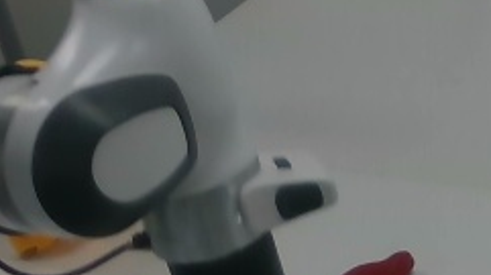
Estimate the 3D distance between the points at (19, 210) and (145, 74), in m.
0.11
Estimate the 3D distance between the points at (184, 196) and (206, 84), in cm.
7.3
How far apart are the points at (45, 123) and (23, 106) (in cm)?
2.5
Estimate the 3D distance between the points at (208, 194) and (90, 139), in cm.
11.2
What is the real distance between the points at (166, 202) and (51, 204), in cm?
10.4
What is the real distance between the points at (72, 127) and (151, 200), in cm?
7.0
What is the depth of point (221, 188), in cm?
78.6
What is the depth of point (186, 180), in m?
0.78
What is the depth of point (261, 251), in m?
0.83
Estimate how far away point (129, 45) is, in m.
0.73
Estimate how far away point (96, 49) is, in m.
0.72
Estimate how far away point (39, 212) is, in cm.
70.1
